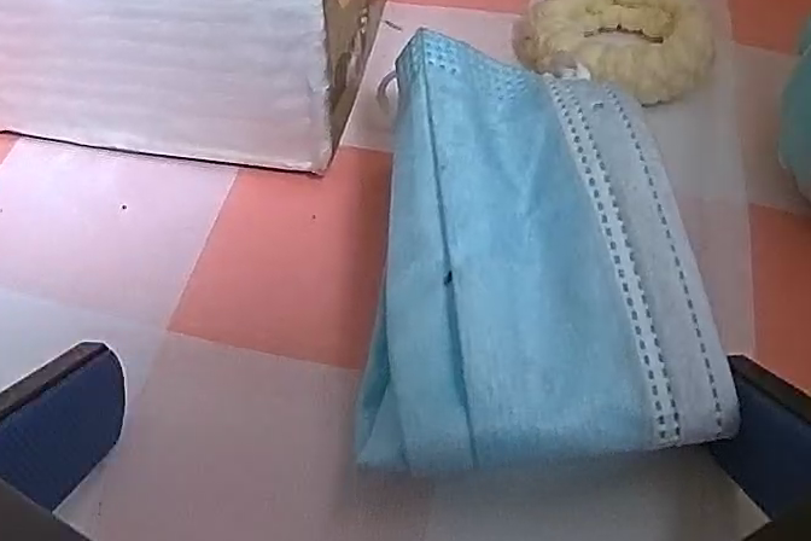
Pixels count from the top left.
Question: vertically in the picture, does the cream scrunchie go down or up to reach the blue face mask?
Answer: Down.

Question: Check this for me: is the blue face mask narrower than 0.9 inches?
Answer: Nope.

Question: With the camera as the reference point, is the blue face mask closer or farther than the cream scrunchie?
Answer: Closer.

